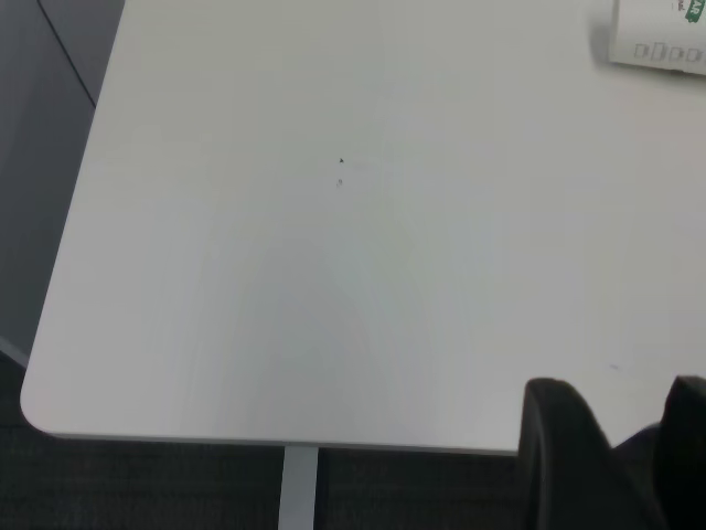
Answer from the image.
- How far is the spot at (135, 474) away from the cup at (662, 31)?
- roughly 44.1 inches
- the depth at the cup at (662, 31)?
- roughly 22.5 inches
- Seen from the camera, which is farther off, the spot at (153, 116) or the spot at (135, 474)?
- the spot at (135, 474)
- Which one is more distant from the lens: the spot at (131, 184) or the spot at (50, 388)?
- the spot at (131, 184)
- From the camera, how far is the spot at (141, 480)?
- roughly 49.4 inches
